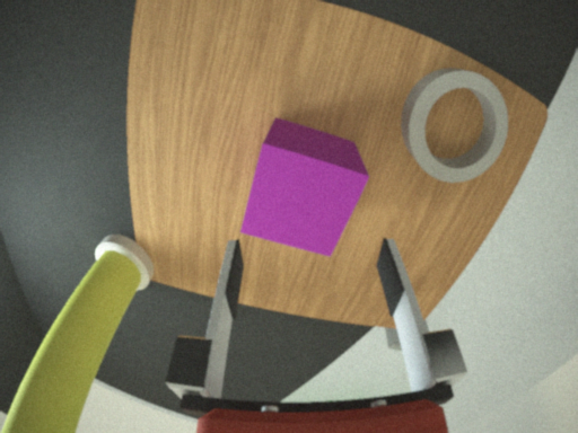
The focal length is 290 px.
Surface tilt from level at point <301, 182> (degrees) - 0 deg
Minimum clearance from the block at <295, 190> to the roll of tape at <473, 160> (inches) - 2 inches
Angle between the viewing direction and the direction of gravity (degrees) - 33 deg
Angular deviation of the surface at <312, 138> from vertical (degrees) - 0 deg
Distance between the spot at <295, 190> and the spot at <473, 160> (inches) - 7 inches
